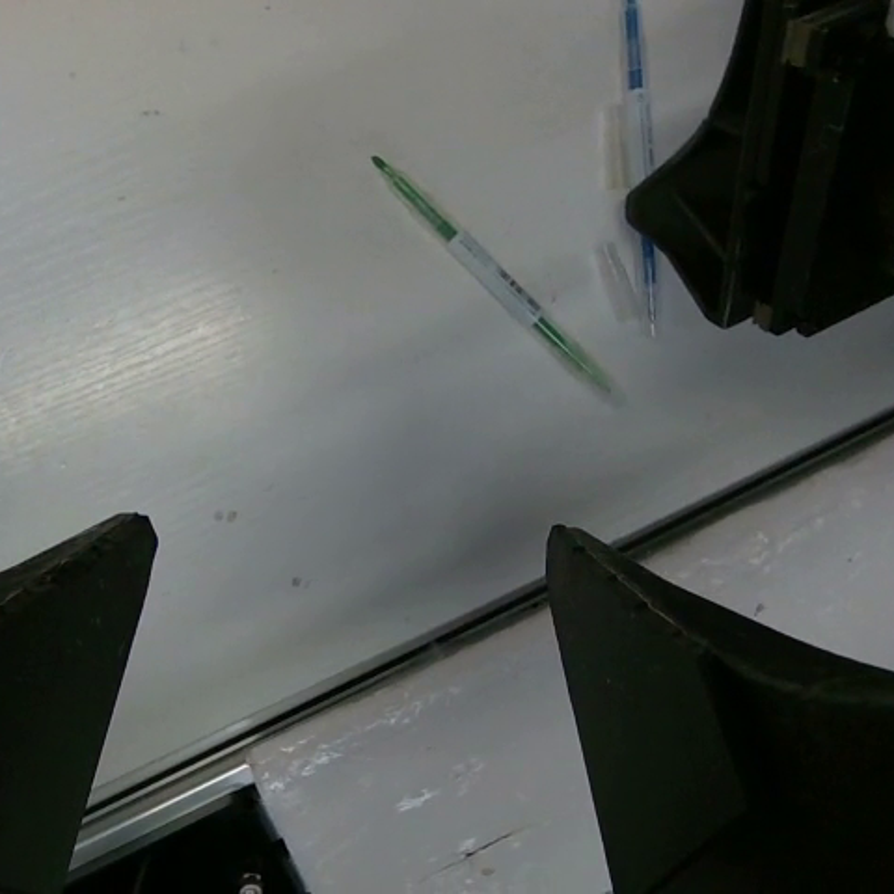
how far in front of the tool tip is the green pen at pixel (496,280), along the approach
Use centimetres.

~16.6 centimetres

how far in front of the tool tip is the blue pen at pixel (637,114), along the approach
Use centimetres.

~22.1 centimetres

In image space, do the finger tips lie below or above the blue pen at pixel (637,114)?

below

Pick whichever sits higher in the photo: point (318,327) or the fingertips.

point (318,327)

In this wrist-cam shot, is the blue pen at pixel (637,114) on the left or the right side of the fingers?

right

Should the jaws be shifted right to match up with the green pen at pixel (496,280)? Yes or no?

yes

